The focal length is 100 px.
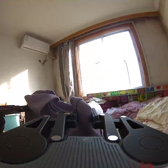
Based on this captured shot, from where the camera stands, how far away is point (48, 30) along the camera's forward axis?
1.927 metres

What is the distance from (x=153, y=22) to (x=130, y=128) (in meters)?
2.359

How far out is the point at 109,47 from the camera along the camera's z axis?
6.397 feet

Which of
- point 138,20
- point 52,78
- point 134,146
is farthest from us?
point 52,78

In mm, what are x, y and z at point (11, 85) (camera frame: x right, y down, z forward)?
(-1459, 5, 1530)

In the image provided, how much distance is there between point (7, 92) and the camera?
142.6cm

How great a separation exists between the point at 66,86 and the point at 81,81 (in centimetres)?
34.7

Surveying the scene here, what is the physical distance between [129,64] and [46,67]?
2.037 meters

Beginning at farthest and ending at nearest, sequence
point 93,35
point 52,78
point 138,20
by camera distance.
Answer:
point 52,78 → point 93,35 → point 138,20

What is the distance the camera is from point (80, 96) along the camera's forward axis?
2176 mm

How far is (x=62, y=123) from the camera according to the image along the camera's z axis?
0.242ft

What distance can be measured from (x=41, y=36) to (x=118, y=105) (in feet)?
7.874

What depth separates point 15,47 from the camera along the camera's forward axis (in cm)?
166.5

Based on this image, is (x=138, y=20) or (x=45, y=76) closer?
(x=138, y=20)

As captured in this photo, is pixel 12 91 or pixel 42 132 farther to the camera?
pixel 12 91

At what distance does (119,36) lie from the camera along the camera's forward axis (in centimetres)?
184.8

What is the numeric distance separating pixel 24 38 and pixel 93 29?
5.322 feet

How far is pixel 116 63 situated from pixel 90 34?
953mm

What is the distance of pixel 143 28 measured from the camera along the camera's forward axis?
1.471 meters

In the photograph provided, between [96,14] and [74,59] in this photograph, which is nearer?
[96,14]

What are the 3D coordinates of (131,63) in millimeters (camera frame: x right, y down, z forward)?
(957, -426, 1737)

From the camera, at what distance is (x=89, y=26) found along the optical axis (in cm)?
196.9

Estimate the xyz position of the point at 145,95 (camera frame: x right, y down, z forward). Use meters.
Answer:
(1.090, 0.195, 1.455)
